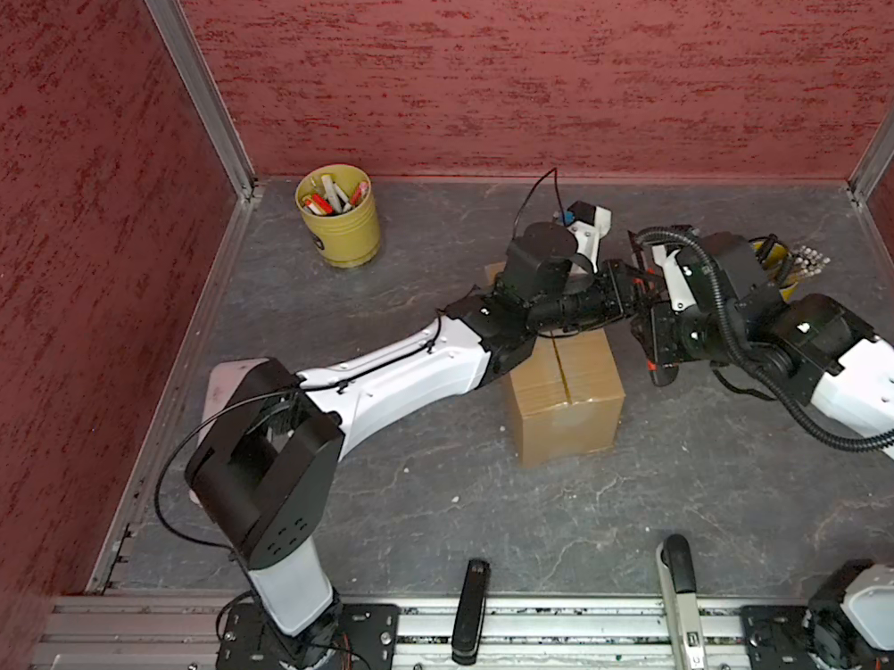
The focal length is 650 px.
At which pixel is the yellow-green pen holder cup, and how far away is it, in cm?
(347, 234), 100.2 cm
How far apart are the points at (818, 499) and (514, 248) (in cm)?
57.8
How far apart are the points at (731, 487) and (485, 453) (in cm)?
33.8
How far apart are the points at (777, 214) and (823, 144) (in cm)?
16.0
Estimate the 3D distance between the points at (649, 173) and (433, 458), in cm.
67.4
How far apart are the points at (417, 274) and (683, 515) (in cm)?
55.9
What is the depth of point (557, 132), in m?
1.175
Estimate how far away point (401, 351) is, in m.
0.559
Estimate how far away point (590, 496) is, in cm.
86.7
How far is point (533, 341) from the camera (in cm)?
66.4
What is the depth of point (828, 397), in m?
0.511
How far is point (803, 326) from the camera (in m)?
0.531
